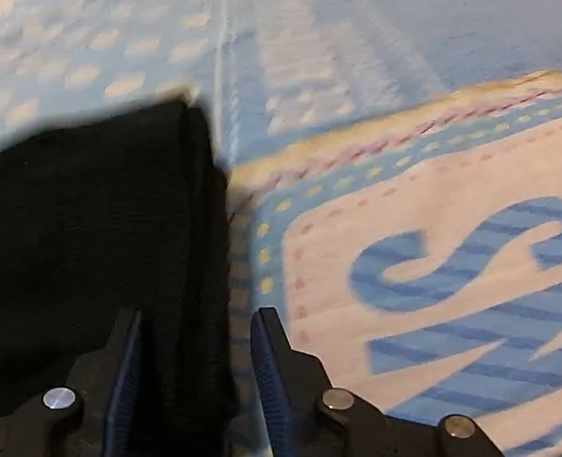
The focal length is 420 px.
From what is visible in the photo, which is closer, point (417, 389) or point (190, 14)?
point (417, 389)

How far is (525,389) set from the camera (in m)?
0.111

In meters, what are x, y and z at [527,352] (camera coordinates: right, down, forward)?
(0.085, 0.041, 0.118)

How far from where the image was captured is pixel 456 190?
167 mm

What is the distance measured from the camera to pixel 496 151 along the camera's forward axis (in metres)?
0.174

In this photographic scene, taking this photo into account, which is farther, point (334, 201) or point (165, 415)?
point (334, 201)

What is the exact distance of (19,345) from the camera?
12.5cm

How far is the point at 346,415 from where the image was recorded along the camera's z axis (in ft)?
0.245

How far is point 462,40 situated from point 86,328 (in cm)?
29.5

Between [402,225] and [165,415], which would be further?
[402,225]

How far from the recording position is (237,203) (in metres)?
0.195

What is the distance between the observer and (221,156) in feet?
0.714

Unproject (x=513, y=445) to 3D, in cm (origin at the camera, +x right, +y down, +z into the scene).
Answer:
(7.7, 6.7, 10.3)

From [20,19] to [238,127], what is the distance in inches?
21.15

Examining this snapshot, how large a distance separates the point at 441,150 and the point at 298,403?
14.5cm

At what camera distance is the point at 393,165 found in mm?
186

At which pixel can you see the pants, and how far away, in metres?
[28,259], 0.143 metres

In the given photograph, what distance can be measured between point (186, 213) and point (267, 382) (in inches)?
2.99
